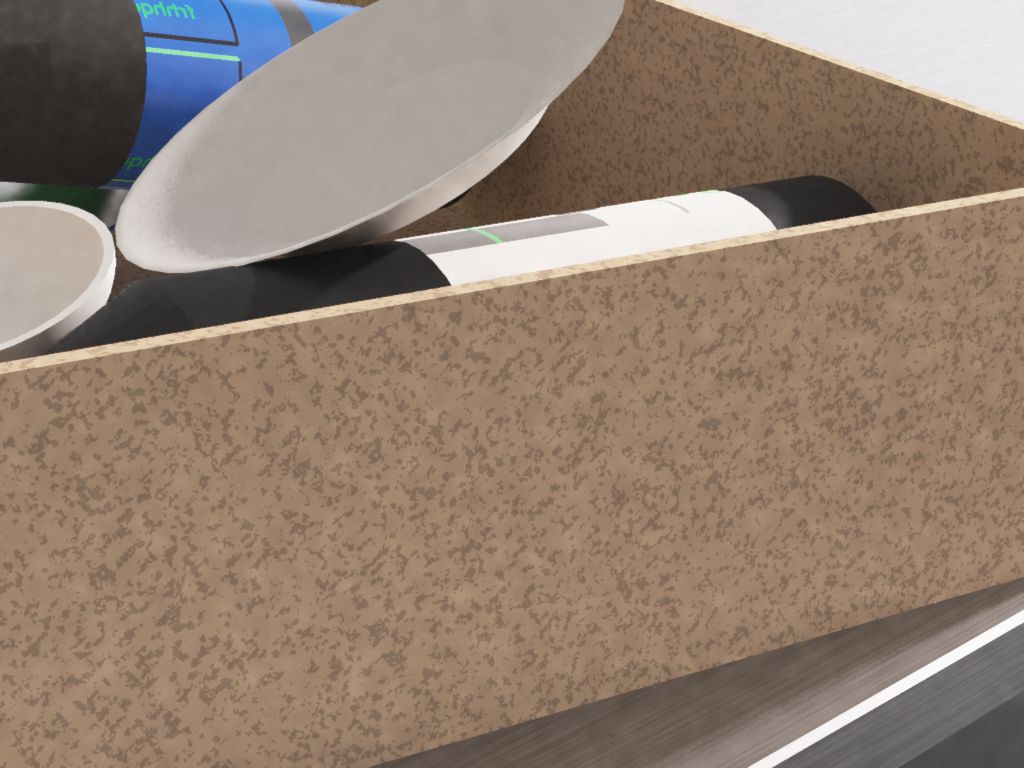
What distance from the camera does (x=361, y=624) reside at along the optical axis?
54.4cm

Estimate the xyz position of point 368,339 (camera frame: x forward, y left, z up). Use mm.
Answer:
(517, 33, 10)

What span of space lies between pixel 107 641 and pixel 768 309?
7.40 inches

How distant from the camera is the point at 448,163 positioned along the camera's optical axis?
667mm

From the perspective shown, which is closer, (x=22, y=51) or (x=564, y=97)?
(x=22, y=51)

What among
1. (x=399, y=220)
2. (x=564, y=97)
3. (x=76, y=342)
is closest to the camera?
(x=76, y=342)

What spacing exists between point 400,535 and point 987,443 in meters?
0.191

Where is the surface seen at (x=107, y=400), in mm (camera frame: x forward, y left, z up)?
(486, 86, -4)

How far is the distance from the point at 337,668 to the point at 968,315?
20.2 centimetres

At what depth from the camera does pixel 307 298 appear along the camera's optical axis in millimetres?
614

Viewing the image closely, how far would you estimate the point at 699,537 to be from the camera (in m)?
0.595

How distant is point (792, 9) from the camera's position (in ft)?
4.519

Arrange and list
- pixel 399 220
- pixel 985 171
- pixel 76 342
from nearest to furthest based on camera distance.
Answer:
pixel 76 342 → pixel 399 220 → pixel 985 171

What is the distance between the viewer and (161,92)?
79.3 cm

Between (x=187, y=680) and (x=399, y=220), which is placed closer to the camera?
(x=187, y=680)

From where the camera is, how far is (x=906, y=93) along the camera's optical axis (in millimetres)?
722

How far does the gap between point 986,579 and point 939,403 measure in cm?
6.6

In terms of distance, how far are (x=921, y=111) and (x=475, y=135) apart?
147 mm

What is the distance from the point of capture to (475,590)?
559 millimetres

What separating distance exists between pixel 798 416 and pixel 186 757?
18.4cm

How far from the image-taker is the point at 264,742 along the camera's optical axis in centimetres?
54.0

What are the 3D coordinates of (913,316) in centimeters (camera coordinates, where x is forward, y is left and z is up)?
(61.0, -10.7, 1.8)

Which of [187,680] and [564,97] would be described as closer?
[187,680]
